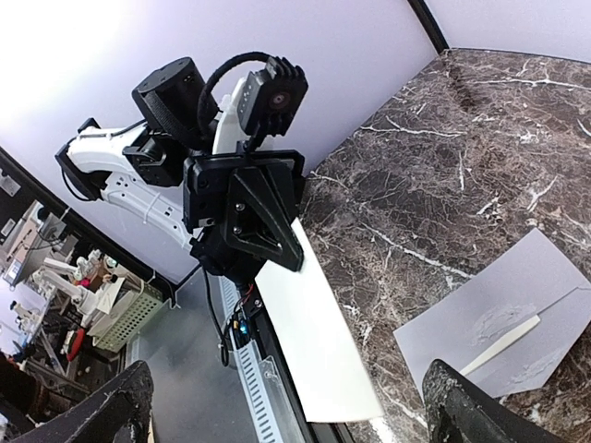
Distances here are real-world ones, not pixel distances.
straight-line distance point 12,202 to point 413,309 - 962 mm
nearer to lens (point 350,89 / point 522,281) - Point 522,281
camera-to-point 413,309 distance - 359 mm
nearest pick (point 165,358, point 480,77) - Point 480,77
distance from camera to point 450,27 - 648 mm
